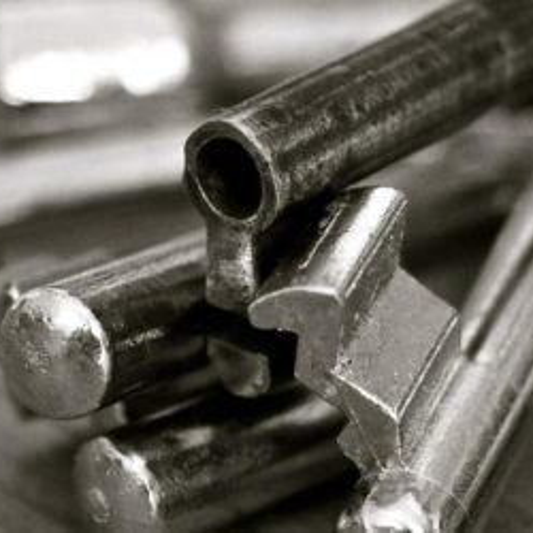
Estimate the key blade at x=359, y=320's real width, not how big it looks in the image. Give it in centimeters. A rough figure will do.
Answer: 1 cm
What's the depth of the key at x=167, y=284 in this frame (centimeters)? A rough figure will do.
Answer: 16 cm
Say the depth of the key blade at x=359, y=320. Give it in centimeters. A rough figure will do.
Answer: 15 cm
